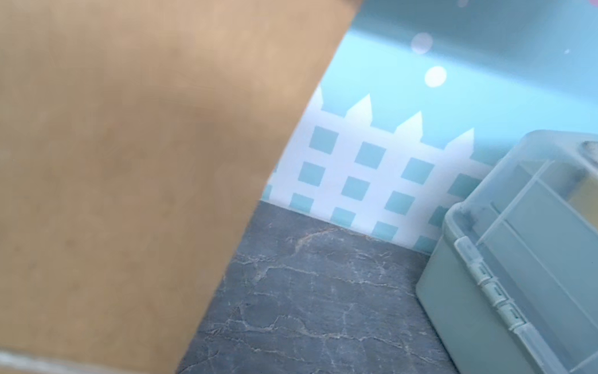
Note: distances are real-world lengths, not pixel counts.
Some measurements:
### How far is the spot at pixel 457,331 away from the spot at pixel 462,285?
~4.6 centimeters.

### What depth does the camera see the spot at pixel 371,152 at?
~49.0 centimeters.

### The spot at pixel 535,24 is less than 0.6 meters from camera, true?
Yes.

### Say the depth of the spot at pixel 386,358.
~39.2 centimeters.

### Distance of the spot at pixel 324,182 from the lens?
~52.1 centimeters.

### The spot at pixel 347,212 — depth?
~54.1 centimeters.

